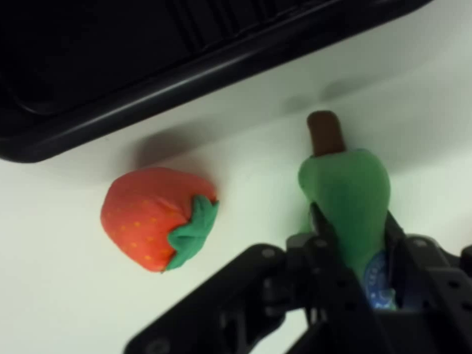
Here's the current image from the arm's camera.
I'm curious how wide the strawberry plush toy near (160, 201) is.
4.9 centimeters

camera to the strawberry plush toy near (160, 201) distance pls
16.2 centimeters

